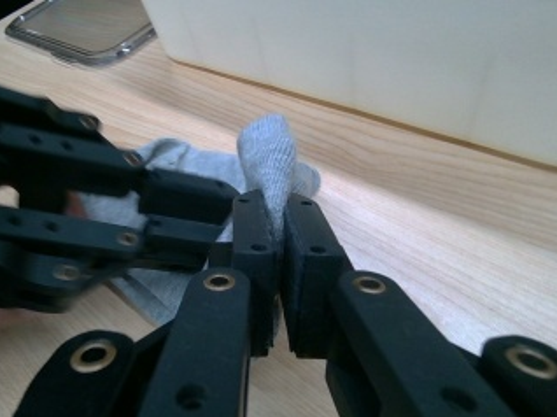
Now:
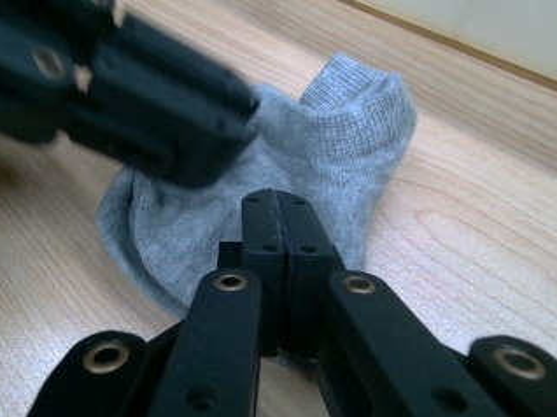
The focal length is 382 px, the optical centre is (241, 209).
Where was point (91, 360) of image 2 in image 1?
on the gripper
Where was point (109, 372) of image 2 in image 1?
on the gripper
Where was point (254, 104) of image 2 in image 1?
moved
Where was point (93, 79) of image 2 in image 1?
moved
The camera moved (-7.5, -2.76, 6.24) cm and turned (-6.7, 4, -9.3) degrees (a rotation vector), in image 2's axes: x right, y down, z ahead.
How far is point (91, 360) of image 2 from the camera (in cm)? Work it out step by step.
Same point in image 1: it moves with the camera, so can't triangulate
Depth by eye ≈ 5.4 cm
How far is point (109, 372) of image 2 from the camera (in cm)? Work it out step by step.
Same point in image 1: it moves with the camera, so can't triangulate
Depth by eye ≈ 5.2 cm
